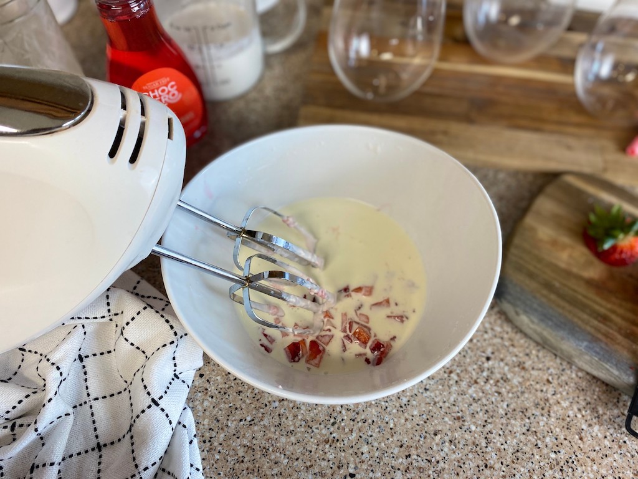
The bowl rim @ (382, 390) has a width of one hundred ninety-six millimetres.
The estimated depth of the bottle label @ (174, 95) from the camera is four hundred ninety-nine millimetres.
